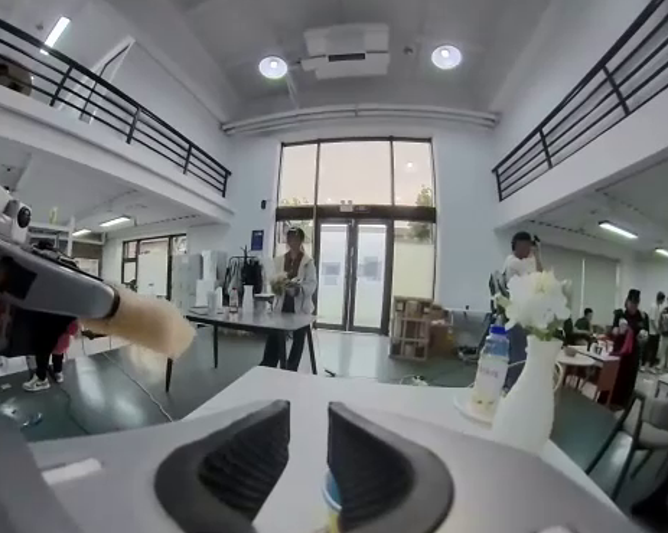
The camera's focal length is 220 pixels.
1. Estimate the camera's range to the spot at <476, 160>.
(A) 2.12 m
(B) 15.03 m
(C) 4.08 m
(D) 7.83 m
C
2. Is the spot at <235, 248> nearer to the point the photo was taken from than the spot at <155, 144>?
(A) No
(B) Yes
A
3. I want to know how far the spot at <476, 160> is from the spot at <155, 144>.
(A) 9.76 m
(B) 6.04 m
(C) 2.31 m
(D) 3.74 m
B
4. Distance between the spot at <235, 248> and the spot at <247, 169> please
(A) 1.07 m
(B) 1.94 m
B
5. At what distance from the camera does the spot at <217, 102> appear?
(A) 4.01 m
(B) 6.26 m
A
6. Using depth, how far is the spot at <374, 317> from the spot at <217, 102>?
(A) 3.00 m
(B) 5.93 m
B
